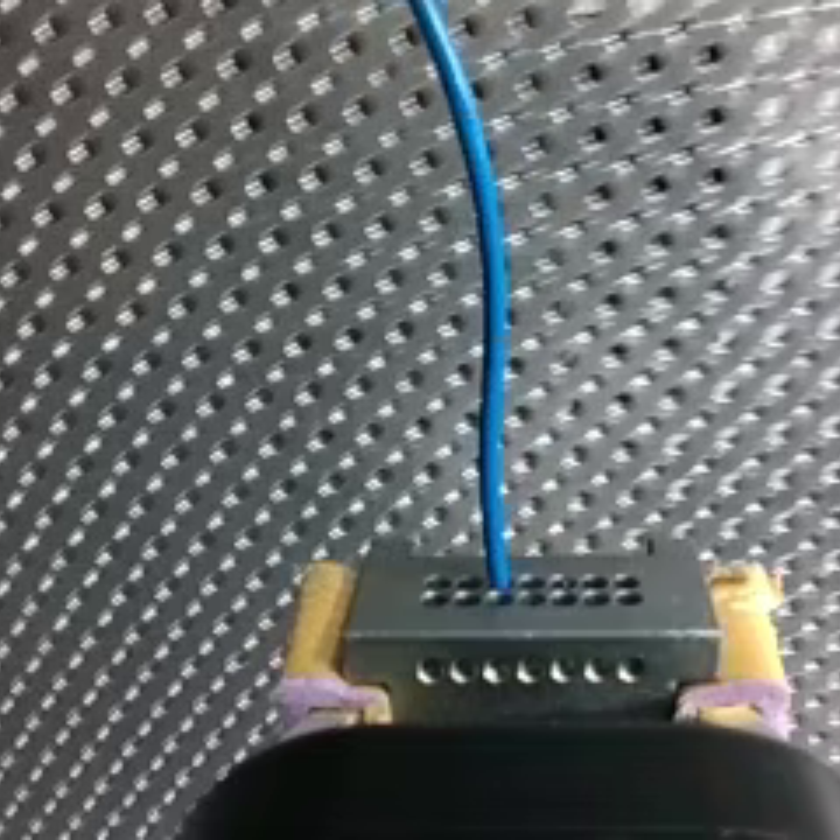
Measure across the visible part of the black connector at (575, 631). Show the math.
Physical size ≈ 4.0 cm
Edges: (341, 631), (715, 631)
Size in pixels = 715 − 341 = 374 px
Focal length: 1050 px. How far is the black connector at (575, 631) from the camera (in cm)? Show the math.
Depth = focal length × physical size / size in pixels = 1050 × 4.0 / 374 = 11.2 cm
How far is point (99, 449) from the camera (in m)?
0.425
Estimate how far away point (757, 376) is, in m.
0.400
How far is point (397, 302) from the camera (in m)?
0.394
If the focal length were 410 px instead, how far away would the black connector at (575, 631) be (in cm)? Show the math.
Depth = focal length × physical size / size in pixels = 410 × 4.0 / 374 = 4.4 cm
